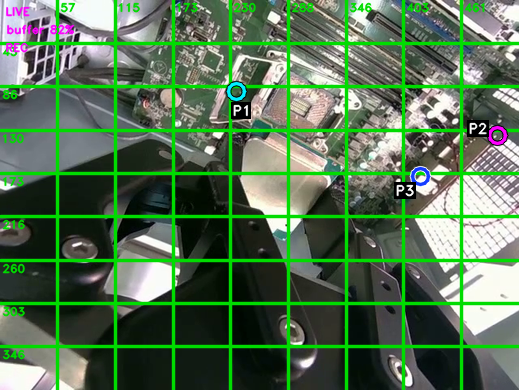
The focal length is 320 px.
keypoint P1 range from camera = 305mm
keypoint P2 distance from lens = 288mm
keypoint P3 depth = 321mm
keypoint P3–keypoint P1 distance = 201mm
